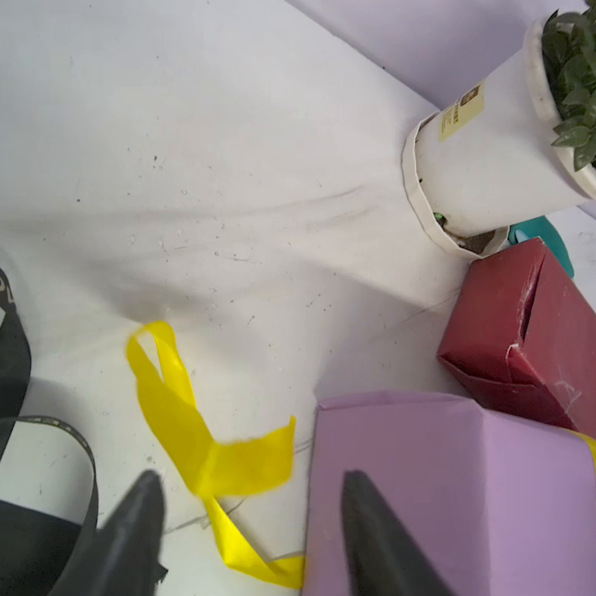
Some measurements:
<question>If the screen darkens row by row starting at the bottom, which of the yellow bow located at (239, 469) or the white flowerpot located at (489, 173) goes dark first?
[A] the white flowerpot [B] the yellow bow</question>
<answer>[B]</answer>
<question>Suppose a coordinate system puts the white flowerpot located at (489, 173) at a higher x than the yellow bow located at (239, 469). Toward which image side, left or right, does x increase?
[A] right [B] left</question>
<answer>[A]</answer>
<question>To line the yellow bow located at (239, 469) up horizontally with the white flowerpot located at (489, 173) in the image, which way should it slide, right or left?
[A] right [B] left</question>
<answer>[A]</answer>
